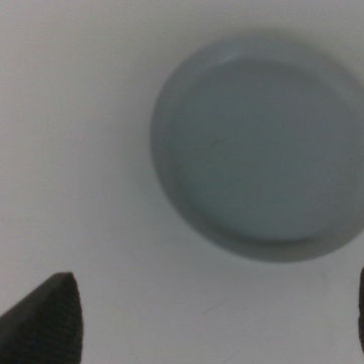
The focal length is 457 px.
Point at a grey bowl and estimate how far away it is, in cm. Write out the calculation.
Position in the image: (270, 147)
Edges: (269, 35), (269, 260)
Apparent span = 260 - 35 = 225 px
Physical span ≈ 18.0 cm
Depth = focal length × physical span / apparent span = 457 × 18.0 / 225 = 36.6 cm
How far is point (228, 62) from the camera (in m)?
0.359
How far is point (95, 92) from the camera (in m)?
0.343
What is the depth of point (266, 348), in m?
0.315
